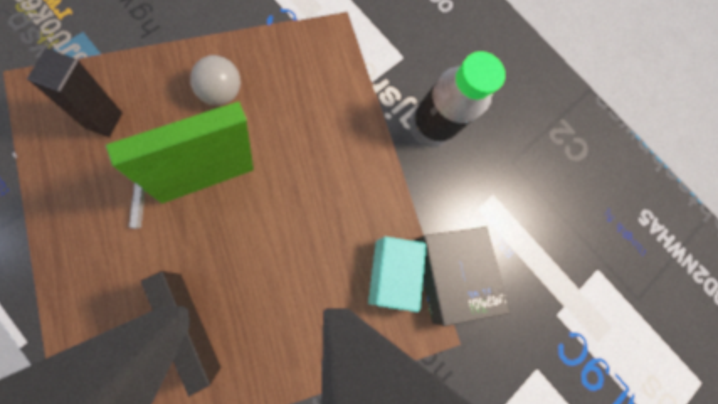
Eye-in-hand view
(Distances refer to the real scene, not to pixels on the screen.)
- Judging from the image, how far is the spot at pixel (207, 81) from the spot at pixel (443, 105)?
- 7 inches
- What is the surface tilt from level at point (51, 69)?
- 0°
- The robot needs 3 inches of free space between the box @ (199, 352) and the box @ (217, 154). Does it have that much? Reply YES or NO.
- NO
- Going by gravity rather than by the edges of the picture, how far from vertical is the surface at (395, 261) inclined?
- 90°
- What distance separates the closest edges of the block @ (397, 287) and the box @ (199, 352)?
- 5 inches
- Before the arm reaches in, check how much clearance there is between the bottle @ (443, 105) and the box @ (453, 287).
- 3 inches
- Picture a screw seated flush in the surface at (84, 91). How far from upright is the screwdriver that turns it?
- 90°
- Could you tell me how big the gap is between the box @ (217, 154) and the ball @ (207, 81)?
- 2 inches
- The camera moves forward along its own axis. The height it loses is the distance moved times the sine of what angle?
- 73°
